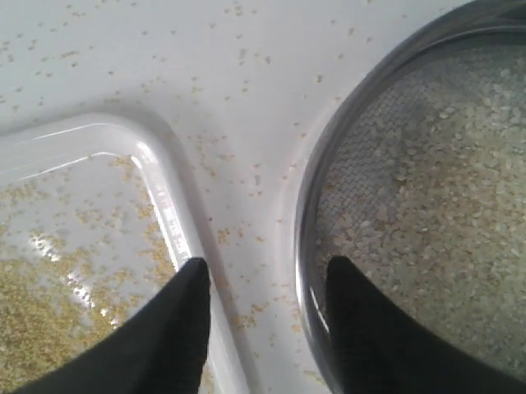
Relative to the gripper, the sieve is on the right.
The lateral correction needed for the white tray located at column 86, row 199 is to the left.
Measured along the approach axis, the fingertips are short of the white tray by 7.7 centimetres.
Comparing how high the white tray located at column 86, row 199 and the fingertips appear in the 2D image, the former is higher.
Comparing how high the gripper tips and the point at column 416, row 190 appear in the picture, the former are lower.
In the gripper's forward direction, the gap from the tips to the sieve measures 8.0 centimetres.
